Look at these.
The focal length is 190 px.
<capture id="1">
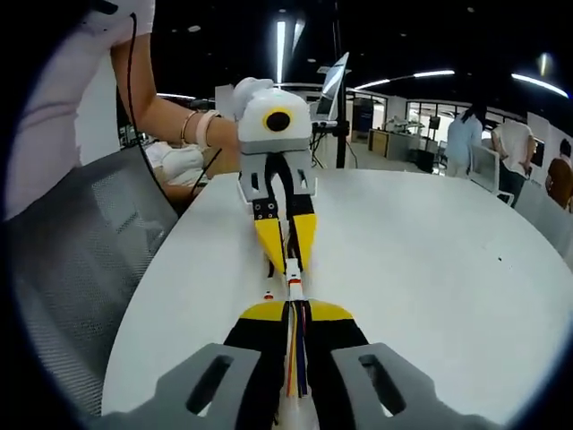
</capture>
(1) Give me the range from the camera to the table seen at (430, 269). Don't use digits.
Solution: two hundred four millimetres
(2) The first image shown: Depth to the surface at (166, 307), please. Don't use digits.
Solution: one hundred fifty-seven millimetres
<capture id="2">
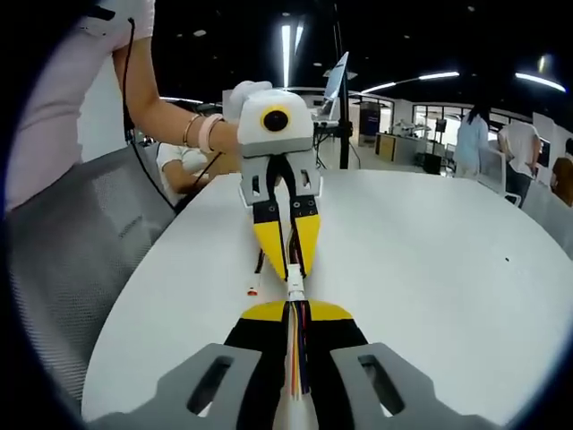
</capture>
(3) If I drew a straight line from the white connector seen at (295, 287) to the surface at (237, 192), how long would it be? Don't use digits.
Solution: three hundred thirty-nine millimetres
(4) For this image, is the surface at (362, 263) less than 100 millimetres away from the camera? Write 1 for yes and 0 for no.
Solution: 0
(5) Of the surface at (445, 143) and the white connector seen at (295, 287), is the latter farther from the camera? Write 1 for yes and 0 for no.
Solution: 0
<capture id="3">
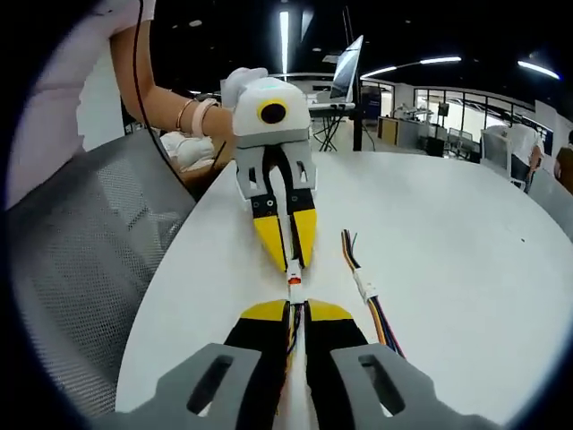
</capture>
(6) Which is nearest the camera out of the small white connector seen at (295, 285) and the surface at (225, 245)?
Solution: the small white connector seen at (295, 285)
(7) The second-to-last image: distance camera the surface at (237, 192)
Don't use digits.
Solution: four hundred twenty-four millimetres
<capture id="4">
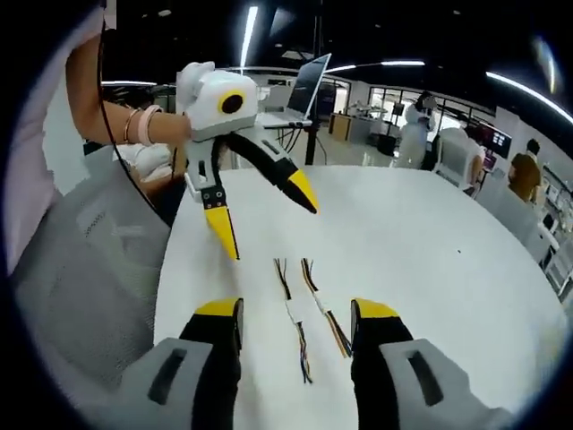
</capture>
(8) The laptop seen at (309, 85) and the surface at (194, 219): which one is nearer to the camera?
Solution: the surface at (194, 219)
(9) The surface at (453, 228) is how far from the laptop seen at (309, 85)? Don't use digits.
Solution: six hundred forty-two millimetres
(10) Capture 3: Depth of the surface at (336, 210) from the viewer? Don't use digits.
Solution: two hundred sixty-six millimetres
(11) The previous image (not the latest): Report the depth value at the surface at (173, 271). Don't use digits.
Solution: one hundred seventy-five millimetres
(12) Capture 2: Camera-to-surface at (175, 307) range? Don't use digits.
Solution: one hundred forty-eight millimetres
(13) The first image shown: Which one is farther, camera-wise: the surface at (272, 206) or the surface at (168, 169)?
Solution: the surface at (168, 169)
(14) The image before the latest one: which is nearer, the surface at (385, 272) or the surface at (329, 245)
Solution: the surface at (385, 272)
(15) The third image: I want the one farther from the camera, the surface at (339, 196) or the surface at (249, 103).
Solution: the surface at (339, 196)
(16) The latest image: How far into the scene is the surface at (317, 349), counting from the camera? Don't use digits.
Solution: one hundred seventy-three millimetres
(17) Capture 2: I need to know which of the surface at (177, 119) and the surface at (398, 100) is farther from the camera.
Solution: the surface at (398, 100)
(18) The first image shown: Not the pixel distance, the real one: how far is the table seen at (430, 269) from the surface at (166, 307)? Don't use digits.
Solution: three hundred thirty-four millimetres
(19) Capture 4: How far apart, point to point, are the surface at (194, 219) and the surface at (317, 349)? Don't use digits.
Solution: three hundred sixteen millimetres
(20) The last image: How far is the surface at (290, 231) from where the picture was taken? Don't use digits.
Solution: three hundred forty-two millimetres
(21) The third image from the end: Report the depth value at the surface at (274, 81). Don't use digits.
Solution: four thousand four hundred nine millimetres
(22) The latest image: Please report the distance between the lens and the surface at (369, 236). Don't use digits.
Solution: three hundred forty-three millimetres
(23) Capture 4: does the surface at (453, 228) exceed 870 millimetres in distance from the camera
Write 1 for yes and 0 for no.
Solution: 0
